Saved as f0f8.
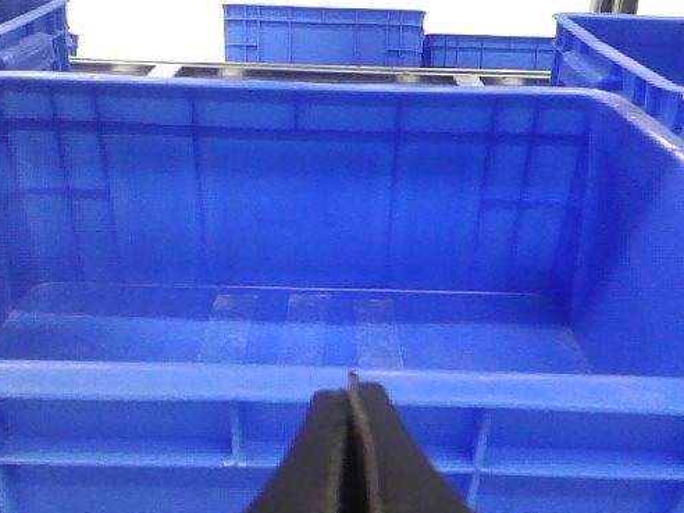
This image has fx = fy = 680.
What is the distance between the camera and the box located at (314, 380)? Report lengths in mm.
186

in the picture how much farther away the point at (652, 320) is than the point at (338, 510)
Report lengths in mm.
293

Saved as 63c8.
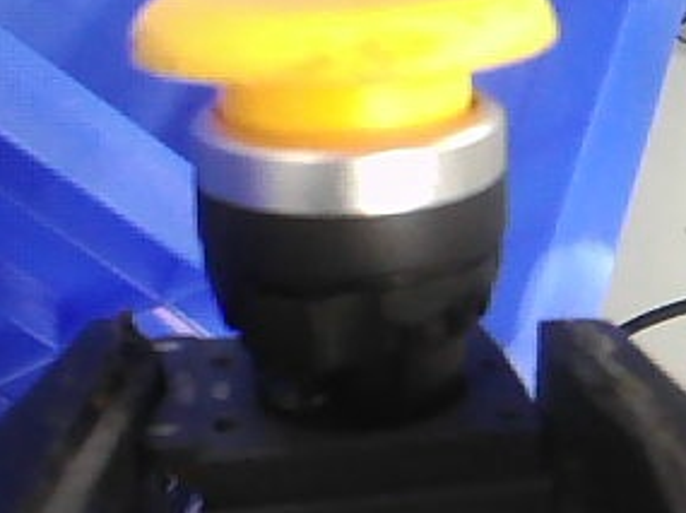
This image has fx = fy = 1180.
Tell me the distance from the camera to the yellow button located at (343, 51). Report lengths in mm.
92

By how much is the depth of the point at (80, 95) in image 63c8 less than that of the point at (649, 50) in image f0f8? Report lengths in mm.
549

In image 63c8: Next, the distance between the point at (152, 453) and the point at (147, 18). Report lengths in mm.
39

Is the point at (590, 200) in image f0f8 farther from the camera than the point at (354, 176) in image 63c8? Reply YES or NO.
YES.

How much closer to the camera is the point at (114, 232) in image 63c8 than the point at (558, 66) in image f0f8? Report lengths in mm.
503

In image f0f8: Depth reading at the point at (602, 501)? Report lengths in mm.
207

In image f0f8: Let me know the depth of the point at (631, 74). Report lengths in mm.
518

